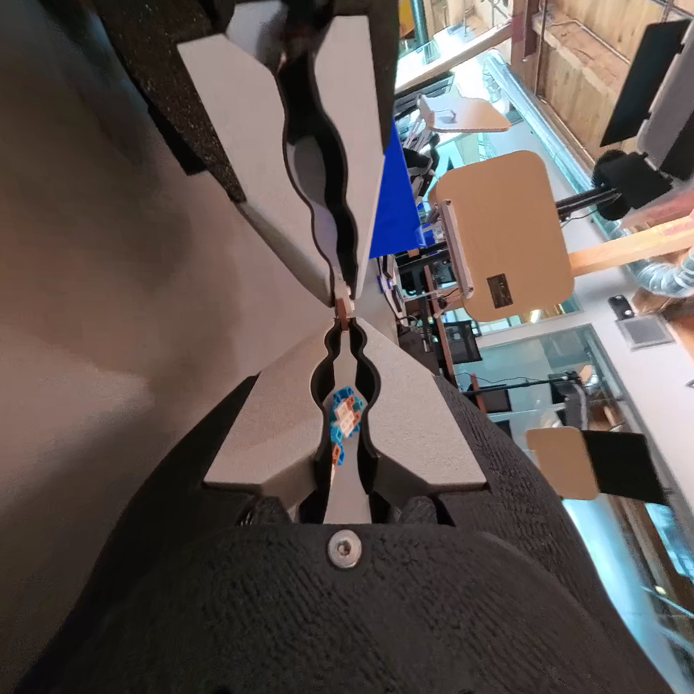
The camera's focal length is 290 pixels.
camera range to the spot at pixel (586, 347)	369.8 centimetres
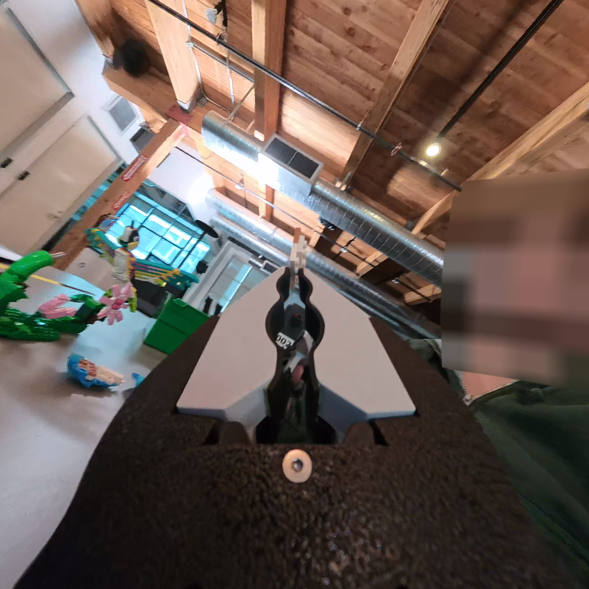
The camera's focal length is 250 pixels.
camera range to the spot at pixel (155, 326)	47.0 centimetres
